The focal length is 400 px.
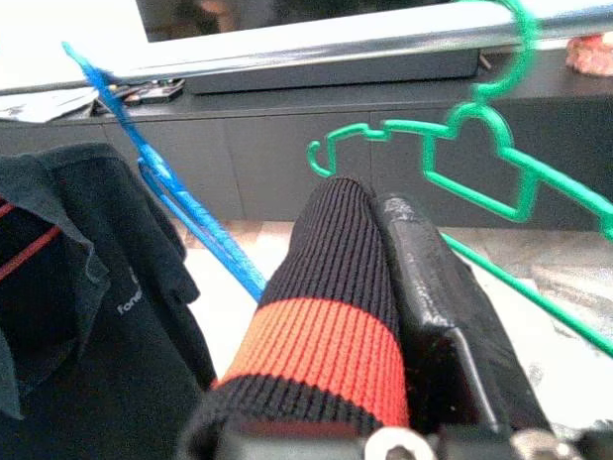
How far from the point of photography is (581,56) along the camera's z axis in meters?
0.913

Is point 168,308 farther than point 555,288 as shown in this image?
No

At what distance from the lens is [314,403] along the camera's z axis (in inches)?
2.61

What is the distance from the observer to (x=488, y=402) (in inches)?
2.96

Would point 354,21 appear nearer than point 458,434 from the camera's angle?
No

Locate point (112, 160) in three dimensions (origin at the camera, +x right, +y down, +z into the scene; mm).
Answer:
(-195, -70, 399)

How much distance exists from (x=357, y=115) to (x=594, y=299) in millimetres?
793

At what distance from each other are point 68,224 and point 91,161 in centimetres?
7.2

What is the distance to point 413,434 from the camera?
6.4cm

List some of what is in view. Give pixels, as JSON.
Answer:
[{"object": "blue hanger", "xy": [174, 206]}, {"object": "black garment", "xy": [96, 321]}, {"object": "red band", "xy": [314, 341]}]

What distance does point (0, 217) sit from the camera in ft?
0.994

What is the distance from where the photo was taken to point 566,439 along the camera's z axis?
0.067 metres

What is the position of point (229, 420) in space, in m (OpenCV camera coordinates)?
(-0.013, 0.031, 0.065)

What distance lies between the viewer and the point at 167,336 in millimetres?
494

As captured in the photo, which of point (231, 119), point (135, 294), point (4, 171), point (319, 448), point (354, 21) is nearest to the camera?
point (319, 448)

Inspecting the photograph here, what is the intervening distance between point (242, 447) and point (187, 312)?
495 millimetres

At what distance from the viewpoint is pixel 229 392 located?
69 mm

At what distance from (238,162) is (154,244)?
64.1 centimetres
